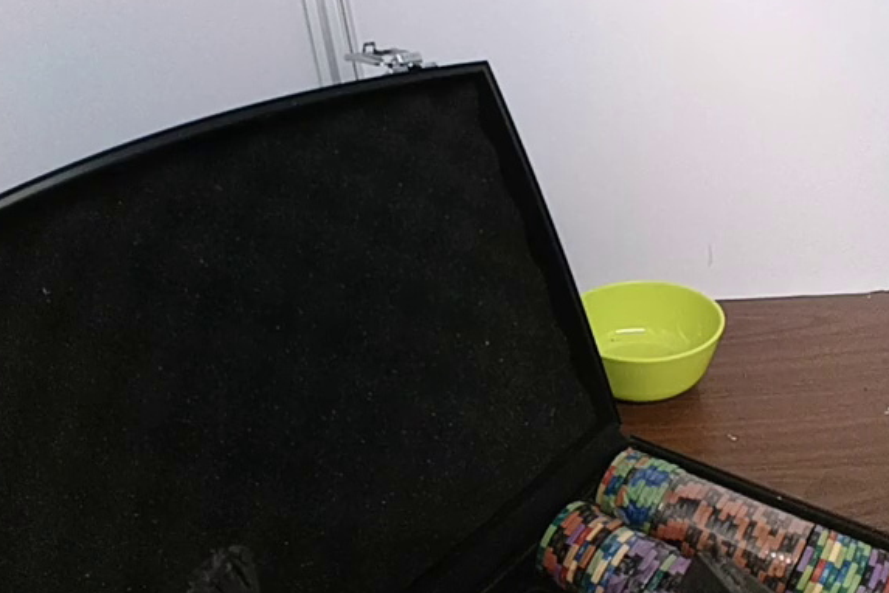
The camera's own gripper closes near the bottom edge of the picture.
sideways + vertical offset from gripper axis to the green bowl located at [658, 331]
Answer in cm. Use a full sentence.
It's 14.1 centimeters to the right and 8.0 centimeters down in the gripper's frame.

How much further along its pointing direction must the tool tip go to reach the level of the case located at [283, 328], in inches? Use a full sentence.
Along the tool axis, the case located at [283, 328] sits beyond the tool tip by 3.9 inches.

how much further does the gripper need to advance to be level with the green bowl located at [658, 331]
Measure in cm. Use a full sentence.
The green bowl located at [658, 331] lies ahead of the gripper tips, along the gripper axis, by 27.7 centimeters.

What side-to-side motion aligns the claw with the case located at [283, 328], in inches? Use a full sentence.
The lateral offset of the case located at [283, 328] from the gripper fingertips is 2.7 inches to the left.

